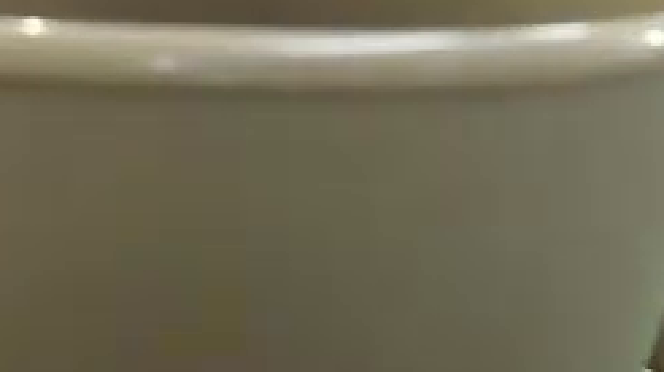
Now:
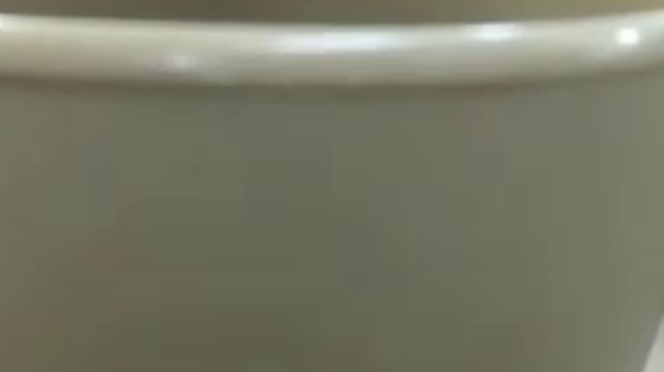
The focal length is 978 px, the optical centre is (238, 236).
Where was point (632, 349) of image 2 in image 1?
on the gripper
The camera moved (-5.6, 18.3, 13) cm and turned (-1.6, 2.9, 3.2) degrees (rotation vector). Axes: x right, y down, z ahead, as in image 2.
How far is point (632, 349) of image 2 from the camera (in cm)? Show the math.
In image 1: it moves with the camera, so can't triangulate
Depth by eye ≈ 6.4 cm
